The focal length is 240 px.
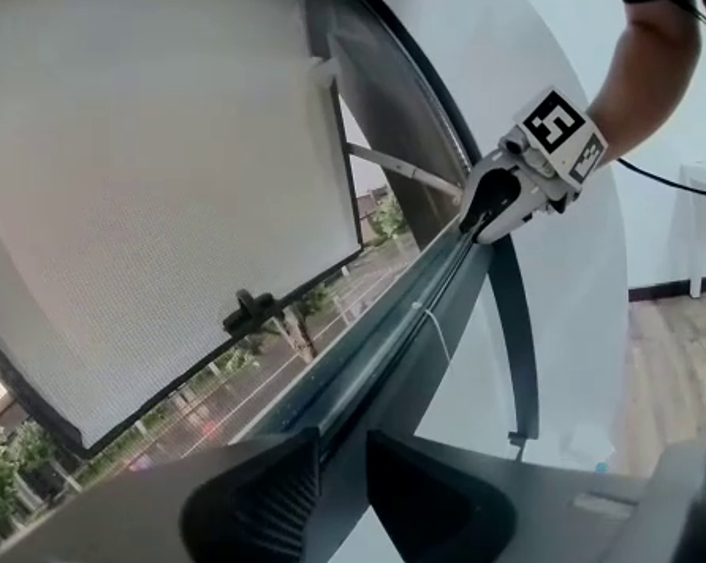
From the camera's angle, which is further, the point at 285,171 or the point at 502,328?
the point at 502,328

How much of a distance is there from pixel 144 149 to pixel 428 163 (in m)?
0.561

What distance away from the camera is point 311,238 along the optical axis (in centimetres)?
59.0

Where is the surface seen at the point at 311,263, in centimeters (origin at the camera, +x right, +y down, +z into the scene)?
(-10.5, -4.7, 59.6)

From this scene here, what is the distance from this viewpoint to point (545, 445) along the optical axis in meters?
0.642

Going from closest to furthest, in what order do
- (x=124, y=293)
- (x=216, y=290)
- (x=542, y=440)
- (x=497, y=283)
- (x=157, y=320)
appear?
(x=124, y=293)
(x=157, y=320)
(x=216, y=290)
(x=497, y=283)
(x=542, y=440)

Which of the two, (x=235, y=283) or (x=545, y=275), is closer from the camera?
(x=235, y=283)

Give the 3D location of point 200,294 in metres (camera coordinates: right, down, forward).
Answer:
(-0.277, 0.018, 0.388)

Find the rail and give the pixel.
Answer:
(398,324)

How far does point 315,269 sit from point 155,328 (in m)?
0.384

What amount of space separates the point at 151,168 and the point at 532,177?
52.7 cm

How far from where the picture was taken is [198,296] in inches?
15.17

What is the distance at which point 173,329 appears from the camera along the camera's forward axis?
0.347m

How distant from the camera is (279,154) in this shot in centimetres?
48.9

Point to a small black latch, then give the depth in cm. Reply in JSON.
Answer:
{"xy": [249, 307], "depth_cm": 44.8}

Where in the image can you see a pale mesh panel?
[136,184]

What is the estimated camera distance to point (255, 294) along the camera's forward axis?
48.2 centimetres

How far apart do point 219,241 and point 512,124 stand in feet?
2.103

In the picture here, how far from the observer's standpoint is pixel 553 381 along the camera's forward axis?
578 mm

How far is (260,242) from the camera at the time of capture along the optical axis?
1.585ft
